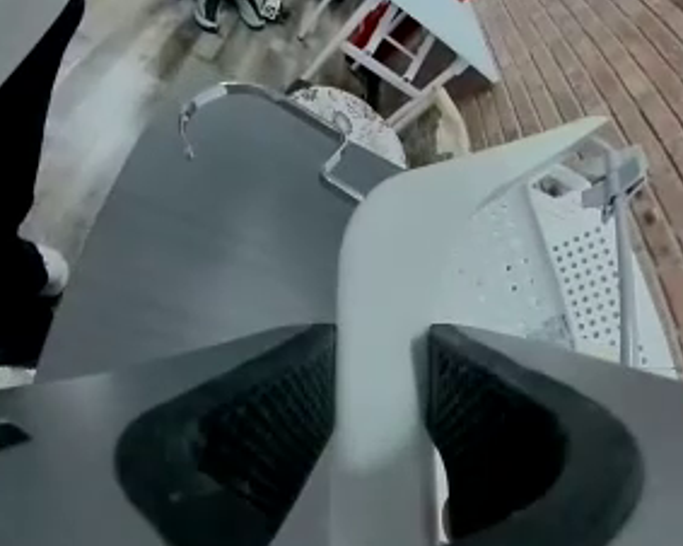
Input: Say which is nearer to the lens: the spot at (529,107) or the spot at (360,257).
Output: The spot at (360,257).
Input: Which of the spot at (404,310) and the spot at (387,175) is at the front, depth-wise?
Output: The spot at (404,310).
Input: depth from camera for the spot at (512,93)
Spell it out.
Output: Ninety-four centimetres.
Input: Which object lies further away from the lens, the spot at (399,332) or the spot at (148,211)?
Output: The spot at (148,211).
